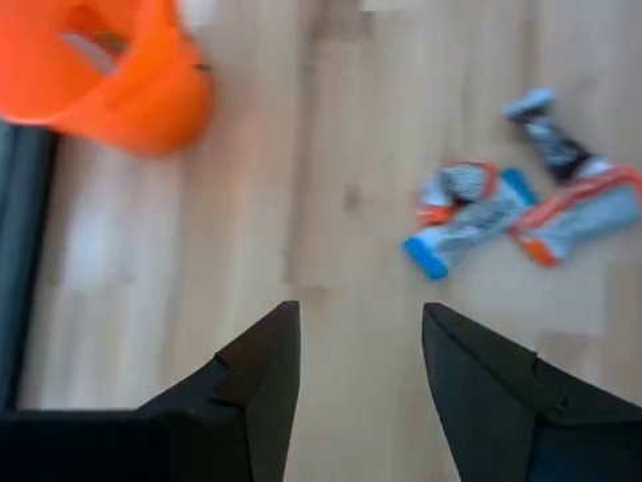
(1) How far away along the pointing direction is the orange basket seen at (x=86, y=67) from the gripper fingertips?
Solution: 276 mm.
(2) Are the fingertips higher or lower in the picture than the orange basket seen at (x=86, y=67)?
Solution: Lower.
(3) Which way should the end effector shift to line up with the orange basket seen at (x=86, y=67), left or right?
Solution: Left.
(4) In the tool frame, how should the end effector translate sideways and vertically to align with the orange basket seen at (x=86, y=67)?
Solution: Left: 202 mm, then up: 72 mm.
